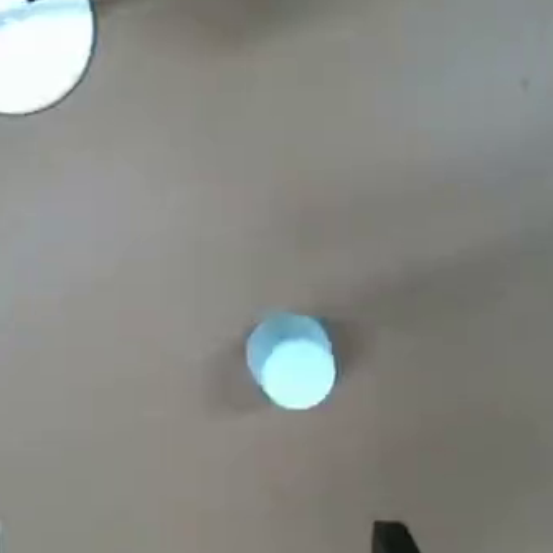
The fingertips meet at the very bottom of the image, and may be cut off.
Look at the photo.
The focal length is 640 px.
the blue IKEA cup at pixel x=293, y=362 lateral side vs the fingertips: Right
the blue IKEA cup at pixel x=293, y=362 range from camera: 49.7 centimeters
